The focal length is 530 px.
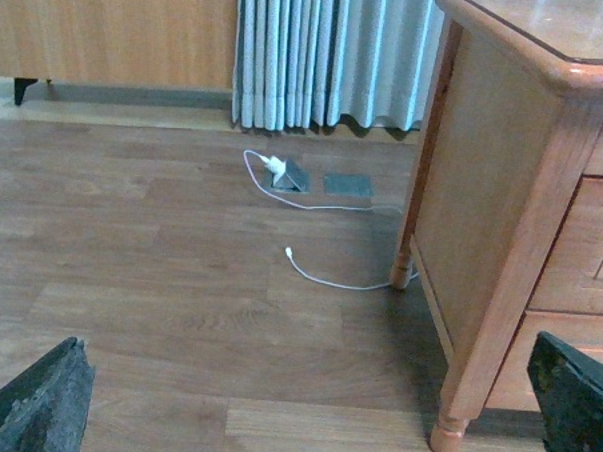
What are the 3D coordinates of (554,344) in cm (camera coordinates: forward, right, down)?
(9.8, 4.5, 2.1)

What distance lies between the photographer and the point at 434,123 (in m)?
0.834

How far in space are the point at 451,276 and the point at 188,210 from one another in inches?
27.64

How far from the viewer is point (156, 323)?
2.950 ft

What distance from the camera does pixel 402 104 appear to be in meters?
1.715

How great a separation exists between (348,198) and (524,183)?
2.808 ft

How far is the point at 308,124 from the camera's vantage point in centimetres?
171.8

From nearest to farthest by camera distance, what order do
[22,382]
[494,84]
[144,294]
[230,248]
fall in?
1. [22,382]
2. [494,84]
3. [144,294]
4. [230,248]

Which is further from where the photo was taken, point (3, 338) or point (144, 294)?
point (144, 294)

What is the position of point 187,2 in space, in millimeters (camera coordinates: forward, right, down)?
(1588, -340, -666)

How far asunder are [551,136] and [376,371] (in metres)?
0.503

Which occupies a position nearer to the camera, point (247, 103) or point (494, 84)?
point (494, 84)

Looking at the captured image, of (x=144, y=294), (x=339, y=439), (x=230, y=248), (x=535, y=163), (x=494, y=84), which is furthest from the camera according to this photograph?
(x=230, y=248)

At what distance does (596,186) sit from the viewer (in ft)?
1.603

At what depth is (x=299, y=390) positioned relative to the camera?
0.802 m

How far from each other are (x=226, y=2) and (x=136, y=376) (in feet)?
3.938

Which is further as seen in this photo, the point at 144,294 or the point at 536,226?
the point at 144,294

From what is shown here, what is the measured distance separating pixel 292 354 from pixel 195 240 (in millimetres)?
377

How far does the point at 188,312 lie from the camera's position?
36.65 inches

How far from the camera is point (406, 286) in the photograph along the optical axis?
104.3 cm

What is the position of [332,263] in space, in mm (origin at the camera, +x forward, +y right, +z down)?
(1100, 63, 77)

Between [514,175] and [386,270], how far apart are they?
587mm

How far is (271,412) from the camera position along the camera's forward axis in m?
0.758
